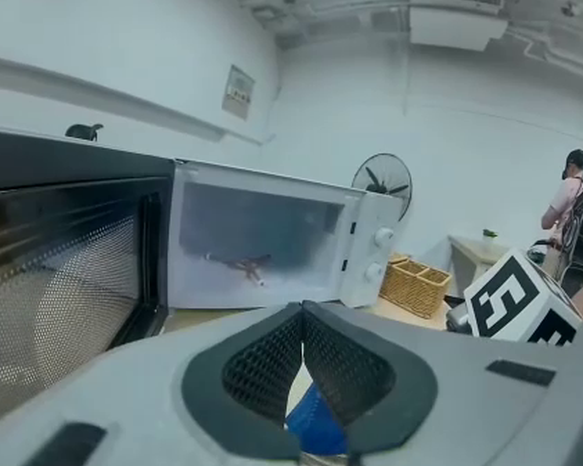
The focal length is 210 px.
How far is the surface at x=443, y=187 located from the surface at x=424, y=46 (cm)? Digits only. 174.8
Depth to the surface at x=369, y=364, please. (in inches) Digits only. 2.7
